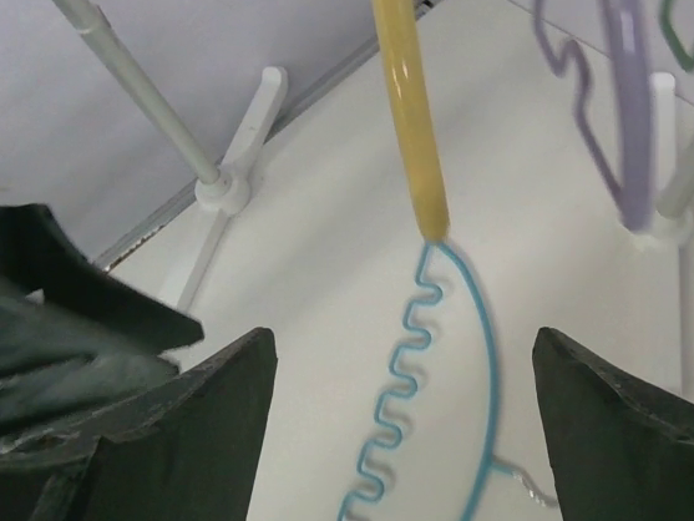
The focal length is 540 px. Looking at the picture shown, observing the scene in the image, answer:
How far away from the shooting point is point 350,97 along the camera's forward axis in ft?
2.274

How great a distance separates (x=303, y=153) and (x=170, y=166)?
0.597 feet

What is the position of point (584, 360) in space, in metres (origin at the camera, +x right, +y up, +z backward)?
(0.051, -0.021, -0.108)

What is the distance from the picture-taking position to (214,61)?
2.196 feet

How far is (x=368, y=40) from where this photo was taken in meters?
0.783

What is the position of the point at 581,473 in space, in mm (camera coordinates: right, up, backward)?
(47, -43, -102)

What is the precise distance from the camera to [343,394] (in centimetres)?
52.6

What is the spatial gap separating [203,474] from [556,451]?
0.078 m

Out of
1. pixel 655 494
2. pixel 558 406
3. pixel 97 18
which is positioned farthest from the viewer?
pixel 97 18

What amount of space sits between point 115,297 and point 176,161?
43.4 cm

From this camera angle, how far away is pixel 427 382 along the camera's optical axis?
50.7cm

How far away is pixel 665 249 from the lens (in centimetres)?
47.8

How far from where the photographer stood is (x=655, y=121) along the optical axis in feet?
1.776

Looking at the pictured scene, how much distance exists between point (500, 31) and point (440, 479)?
0.543 m

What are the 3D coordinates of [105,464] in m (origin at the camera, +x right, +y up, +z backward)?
(-0.029, -0.025, -0.068)

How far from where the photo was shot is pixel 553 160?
1.884 ft

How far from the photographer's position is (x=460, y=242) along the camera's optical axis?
22.14 inches

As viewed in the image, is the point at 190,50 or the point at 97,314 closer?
the point at 97,314

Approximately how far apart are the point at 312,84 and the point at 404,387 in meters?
0.446

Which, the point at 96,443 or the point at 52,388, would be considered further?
the point at 52,388

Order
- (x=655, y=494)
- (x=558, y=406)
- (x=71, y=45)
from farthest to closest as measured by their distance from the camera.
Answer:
(x=71, y=45)
(x=558, y=406)
(x=655, y=494)

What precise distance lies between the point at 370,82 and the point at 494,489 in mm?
502

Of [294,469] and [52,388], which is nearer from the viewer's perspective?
[52,388]
